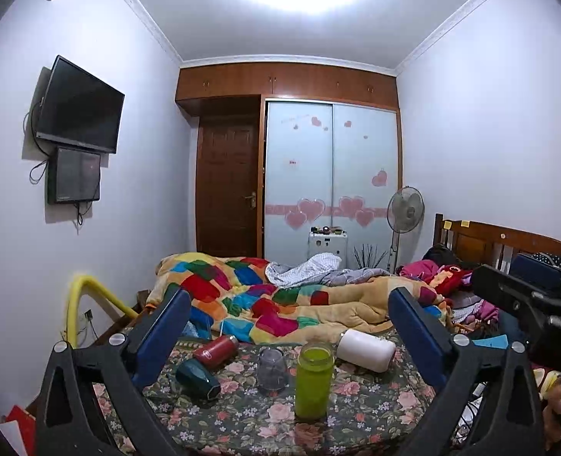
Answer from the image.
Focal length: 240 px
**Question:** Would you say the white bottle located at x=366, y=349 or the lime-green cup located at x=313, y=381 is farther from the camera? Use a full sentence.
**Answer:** Checking the white bottle located at x=366, y=349 against the lime-green cup located at x=313, y=381, the farther from the camera turns out to be the white bottle.

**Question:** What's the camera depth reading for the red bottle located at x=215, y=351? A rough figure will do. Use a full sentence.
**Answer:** The range from the camera to the red bottle located at x=215, y=351 is 0.51 metres.

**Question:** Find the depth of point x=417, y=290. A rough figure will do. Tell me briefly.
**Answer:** Point x=417, y=290 has a depth from the camera of 0.89 metres.

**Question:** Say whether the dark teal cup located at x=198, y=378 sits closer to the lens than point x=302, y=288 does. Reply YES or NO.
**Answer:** YES

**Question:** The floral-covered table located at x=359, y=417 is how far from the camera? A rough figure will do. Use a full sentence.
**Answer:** The estimated depth of the floral-covered table located at x=359, y=417 from the camera is 0.35 metres.

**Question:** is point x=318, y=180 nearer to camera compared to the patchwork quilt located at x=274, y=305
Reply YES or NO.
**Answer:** NO

